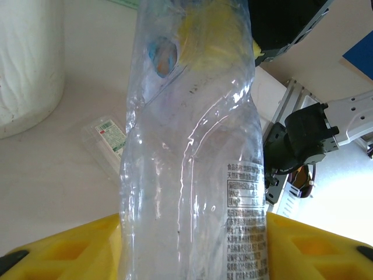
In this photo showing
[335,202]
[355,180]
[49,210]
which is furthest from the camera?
[355,180]

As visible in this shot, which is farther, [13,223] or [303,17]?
[13,223]

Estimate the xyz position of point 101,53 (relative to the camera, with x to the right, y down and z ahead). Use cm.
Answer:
(-17.0, -17.1, 45.4)

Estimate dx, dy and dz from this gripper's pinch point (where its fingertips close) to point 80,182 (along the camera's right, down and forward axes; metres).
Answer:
(-0.156, 0.027, 0.236)

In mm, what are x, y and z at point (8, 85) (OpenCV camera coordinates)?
(-192, -58, 244)

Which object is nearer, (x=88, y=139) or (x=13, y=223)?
(x=13, y=223)

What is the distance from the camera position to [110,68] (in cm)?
44.7

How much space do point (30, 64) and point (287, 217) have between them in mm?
473

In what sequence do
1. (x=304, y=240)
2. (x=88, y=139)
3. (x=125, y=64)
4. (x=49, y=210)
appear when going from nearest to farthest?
(x=304, y=240) → (x=49, y=210) → (x=88, y=139) → (x=125, y=64)

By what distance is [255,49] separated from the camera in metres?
0.149

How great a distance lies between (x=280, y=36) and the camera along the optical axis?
0.497 feet

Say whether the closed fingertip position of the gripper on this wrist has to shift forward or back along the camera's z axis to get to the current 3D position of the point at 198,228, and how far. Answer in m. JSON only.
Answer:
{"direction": "back", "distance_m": 0.025}

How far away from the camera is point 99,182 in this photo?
13.37 inches

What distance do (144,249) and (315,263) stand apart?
1.88 inches

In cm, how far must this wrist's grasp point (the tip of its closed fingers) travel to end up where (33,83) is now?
27.7

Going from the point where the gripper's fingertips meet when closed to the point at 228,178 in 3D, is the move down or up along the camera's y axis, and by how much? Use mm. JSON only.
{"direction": "up", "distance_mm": 23}

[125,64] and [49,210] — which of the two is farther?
[125,64]

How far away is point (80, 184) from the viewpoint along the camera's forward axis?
32.8 centimetres

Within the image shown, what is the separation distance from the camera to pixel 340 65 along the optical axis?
1.954ft

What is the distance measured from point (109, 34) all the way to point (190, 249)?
0.521 meters

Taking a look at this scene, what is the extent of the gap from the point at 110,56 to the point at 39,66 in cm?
21.7

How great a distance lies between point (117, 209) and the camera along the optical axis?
1.087 ft

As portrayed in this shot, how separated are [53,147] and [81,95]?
0.106 m

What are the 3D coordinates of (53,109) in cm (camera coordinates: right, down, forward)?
(-21.1, -4.8, 35.8)

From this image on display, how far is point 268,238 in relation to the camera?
7.4 cm

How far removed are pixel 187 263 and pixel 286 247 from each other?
0.094 ft

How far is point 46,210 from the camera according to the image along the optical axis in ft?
0.982
